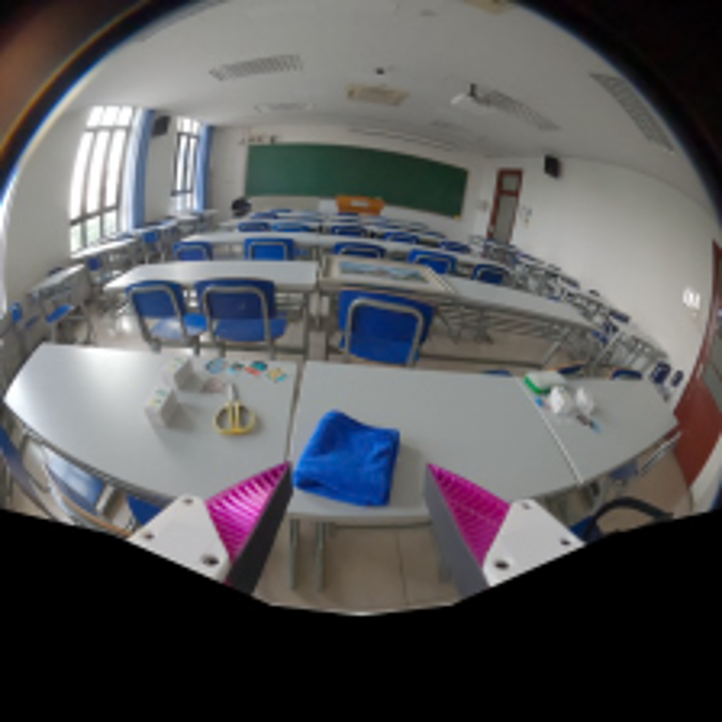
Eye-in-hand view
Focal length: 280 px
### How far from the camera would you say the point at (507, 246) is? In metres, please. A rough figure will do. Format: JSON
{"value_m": 5.0}

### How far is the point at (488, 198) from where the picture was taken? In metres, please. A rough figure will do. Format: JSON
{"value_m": 6.0}

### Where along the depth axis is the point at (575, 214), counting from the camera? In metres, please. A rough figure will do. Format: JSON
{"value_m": 3.3}

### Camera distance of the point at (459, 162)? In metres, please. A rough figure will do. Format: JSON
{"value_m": 5.7}

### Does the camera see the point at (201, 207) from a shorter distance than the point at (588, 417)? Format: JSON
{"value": false}

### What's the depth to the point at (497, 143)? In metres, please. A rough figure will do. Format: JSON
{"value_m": 4.1}

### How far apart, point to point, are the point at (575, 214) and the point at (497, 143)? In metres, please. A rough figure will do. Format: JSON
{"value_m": 2.4}

